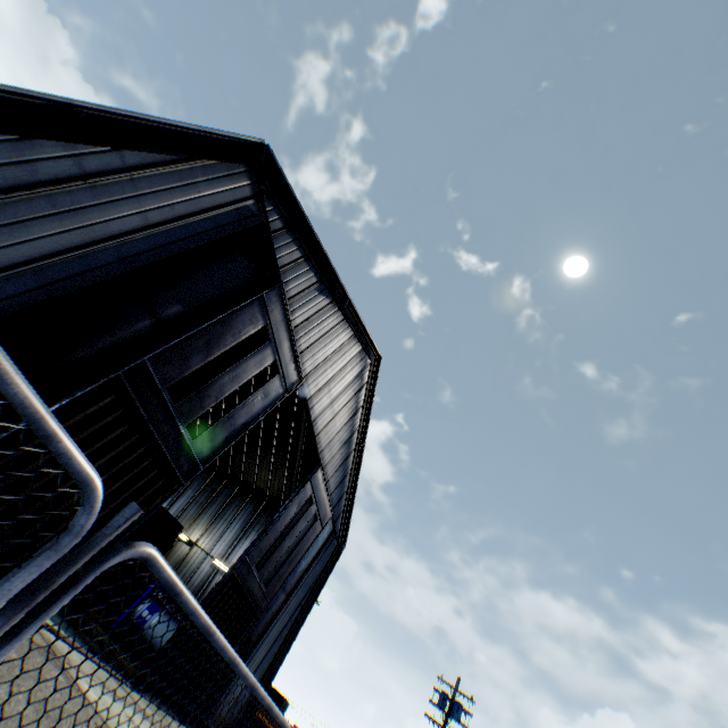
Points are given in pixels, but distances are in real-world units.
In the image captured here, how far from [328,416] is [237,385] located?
22.8 feet

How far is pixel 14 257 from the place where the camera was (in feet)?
23.6

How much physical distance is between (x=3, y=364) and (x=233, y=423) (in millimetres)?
12826

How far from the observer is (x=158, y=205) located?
9.26m

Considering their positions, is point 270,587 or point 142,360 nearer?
point 142,360

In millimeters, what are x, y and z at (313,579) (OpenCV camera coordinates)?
(-3098, 13195, 22281)

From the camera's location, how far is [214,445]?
1262 centimetres

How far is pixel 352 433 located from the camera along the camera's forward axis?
859 inches

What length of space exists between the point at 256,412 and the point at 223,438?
1.60 meters

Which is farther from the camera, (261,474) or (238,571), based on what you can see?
(261,474)

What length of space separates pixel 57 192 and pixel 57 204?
8.8 inches

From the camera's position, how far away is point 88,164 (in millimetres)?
7836

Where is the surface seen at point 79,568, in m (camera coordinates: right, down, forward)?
(-1.09, 0.78, 1.39)

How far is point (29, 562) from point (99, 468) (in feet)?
33.9

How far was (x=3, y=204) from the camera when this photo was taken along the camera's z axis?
6.90m

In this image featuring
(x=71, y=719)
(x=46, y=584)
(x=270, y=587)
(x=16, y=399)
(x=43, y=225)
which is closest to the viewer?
(x=16, y=399)

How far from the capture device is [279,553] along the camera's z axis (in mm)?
17906

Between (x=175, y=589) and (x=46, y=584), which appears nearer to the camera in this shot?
(x=46, y=584)

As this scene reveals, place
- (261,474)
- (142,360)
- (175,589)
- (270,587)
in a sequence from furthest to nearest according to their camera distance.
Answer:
(261,474) > (270,587) > (142,360) > (175,589)

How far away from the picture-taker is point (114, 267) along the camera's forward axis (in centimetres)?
876

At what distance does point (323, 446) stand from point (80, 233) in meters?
14.0

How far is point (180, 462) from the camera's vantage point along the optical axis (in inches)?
456

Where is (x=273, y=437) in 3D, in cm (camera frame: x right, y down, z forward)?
(-665, 539, 2677)
